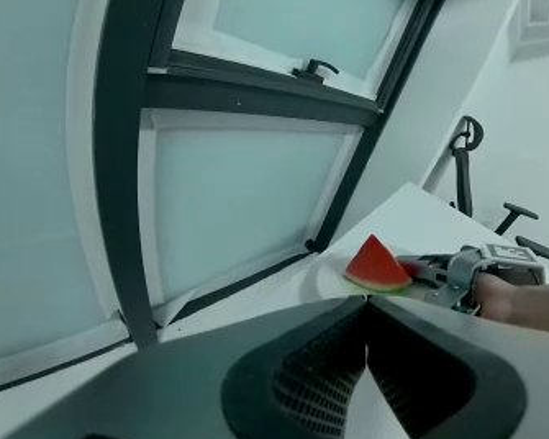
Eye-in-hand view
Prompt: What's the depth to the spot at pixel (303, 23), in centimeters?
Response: 51.5 cm

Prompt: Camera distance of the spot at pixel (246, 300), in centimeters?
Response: 106.0 cm

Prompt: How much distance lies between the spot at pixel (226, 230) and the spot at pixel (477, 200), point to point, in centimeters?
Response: 163.5 cm

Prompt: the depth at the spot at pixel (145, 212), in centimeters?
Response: 64.7 cm

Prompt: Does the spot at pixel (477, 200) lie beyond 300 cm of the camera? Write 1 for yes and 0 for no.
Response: 0

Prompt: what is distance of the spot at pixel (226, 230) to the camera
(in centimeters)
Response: 89.3 cm

